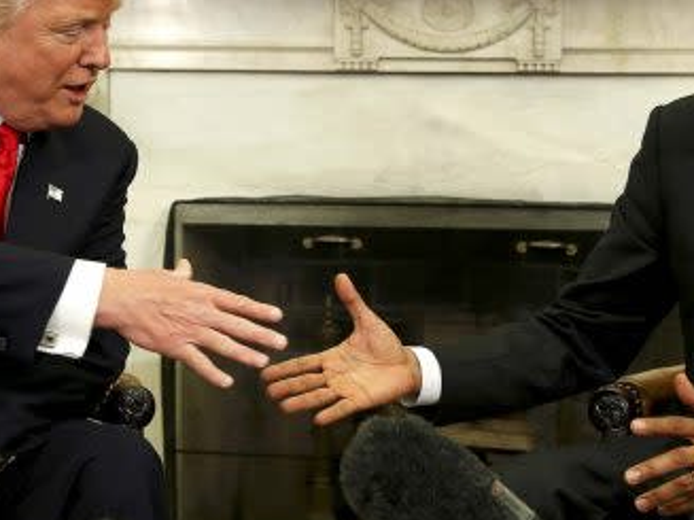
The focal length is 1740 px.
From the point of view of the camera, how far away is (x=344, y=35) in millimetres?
4527

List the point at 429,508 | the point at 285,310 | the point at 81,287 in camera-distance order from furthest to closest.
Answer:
the point at 285,310 > the point at 81,287 > the point at 429,508

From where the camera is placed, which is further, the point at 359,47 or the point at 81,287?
the point at 359,47

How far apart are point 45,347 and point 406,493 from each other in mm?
1175

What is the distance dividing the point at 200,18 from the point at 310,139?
1.41ft

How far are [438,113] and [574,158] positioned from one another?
373mm

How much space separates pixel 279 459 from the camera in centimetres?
445

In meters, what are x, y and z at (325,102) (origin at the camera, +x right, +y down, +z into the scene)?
(-0.06, -0.41, 4.59)

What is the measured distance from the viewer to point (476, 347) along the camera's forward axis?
2532mm

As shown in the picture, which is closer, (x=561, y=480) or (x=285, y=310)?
(x=561, y=480)

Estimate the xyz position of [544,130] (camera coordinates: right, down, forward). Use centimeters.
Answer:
(52, -34, 453)

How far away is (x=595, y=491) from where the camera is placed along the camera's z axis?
2436 mm

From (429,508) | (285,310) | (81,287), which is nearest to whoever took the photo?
(429,508)

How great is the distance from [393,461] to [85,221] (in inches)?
54.6

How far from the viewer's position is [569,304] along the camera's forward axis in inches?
106

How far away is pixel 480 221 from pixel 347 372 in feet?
6.31

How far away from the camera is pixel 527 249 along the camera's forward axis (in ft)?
14.0

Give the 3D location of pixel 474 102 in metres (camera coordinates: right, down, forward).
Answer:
(0.33, -0.41, 4.53)

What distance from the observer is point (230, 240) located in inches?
175

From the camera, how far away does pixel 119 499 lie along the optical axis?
7.59 ft

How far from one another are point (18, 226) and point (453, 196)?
7.05 feet

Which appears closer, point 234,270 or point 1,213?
point 1,213

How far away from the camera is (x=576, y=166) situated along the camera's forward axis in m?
4.52
